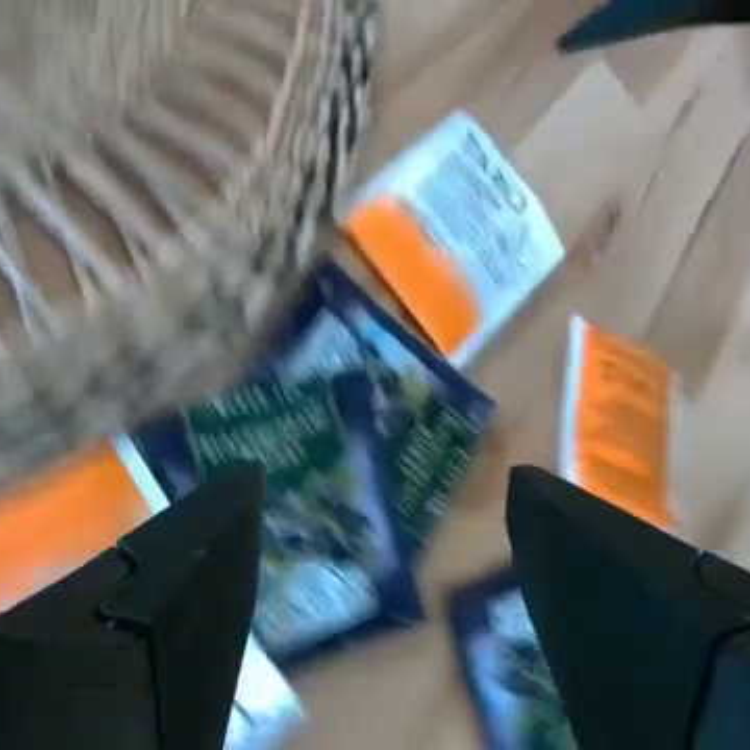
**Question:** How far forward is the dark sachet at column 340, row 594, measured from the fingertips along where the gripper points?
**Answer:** 5.5 centimetres.

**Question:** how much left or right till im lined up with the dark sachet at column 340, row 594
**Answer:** Left: 1.0 centimetres.

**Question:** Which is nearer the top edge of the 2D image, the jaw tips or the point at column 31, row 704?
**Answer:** The jaw tips.

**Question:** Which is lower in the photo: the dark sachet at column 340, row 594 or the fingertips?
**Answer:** The dark sachet at column 340, row 594.

